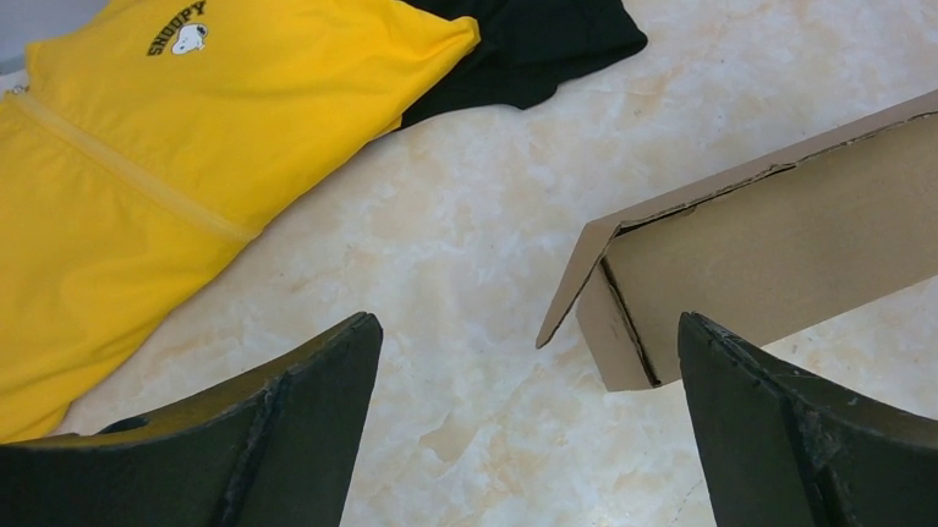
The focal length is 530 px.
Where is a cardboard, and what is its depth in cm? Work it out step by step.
Location: (783, 241)
Edges: (769, 155), (831, 316)
Span in pixels = √((831 - 769)² + (316 - 155)²) = 173 px
True span ≈ 6.7 cm
Depth = focal length × true span / span in pixels = 530 × 6.7 / 173 = 20.5 cm
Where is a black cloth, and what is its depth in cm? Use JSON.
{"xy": [559, 32], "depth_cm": 45.0}
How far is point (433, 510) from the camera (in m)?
0.36
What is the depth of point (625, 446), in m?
0.36
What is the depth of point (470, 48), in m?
0.42
